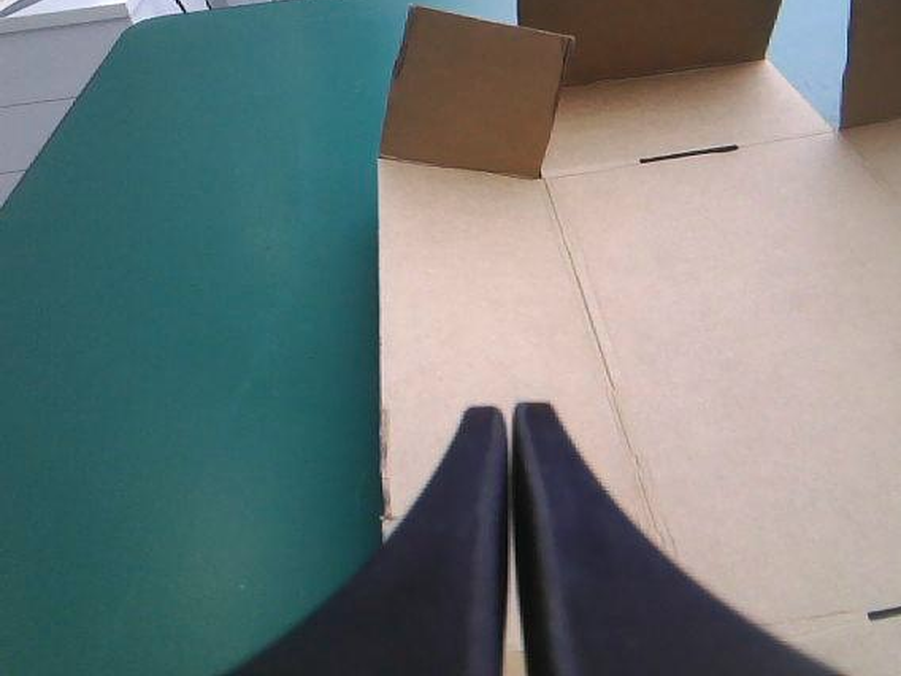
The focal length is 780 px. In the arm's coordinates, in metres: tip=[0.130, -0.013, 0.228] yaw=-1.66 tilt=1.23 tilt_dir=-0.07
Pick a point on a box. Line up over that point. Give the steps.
Box: pixel (755, 302)
Spot straight below the gripper: below the image
Gap right in the image ≈ 0.111 m
Gap up in the image ≈ 0.197 m
Image right, in the arm's axes = (cos(yaw), sin(yaw)) = (cos(-1.66), sin(-1.66)) = (-0.089, -0.996)
Image up, in the arm's axes = (-sin(yaw), cos(yaw)) = (0.996, -0.089)
Move = gap right · image right + gap up · image up = 0.111 · (-0.089, -0.996) + 0.197 · (0.996, -0.089) = (0.186, -0.128) m
New position = tip + move = (0.130, -0.013) + (0.186, -0.128) = (0.316, -0.141) m
Distance to move = √(0.186² + (-0.128)²) = 0.226 m
Lined up before moving (within 0.02 m)? 0.226 ≥ 0.02, so no
